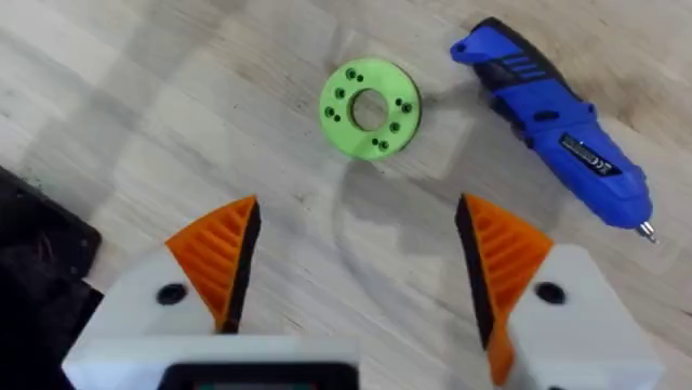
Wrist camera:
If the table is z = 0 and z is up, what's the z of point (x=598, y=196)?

Measured up from the table, point (x=598, y=196) is at 1.4 inches.

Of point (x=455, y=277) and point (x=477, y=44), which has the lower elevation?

The one that's lower is point (x=455, y=277).

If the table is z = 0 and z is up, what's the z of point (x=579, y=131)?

Measured up from the table, point (x=579, y=131) is at 1.6 inches.

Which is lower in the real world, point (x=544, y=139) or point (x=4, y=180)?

The one that's lower is point (x=4, y=180).

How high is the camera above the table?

The camera is 14.7 inches above the table.

